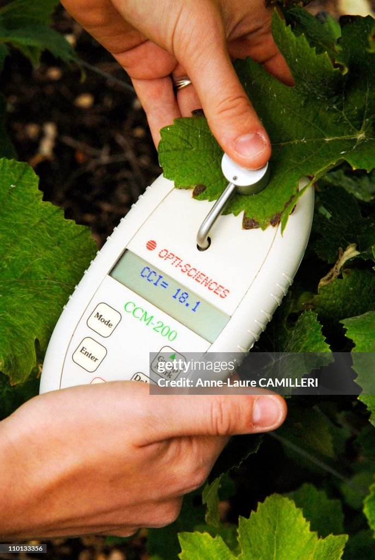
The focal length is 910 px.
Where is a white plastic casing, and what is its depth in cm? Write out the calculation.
Pixel: (174, 234)
Edge pixels: (44, 362), (311, 214)
Size in the image = sqrt((311 - 44)^2 + (362 - 214)^2) = 305 px
Actual size ≈ 13.1 cm
Distance from the camera = focal length * actual size / size in the image = 910 * 13.1 / 305 = 39.1 cm
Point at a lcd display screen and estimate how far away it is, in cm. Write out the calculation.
Pixel: (169, 296)
Edge pixels: (117, 262), (221, 330)
Size in the image = sqrt((221 - 117)^2 + (330 - 262)^2) = 124 px
Actual size ≈ 5.4 cm
Distance from the camera = focal length * actual size / size in the image = 910 * 5.4 / 124 = 39.6 cm
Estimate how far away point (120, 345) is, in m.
0.39
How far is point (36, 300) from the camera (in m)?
0.41
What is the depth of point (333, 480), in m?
0.52
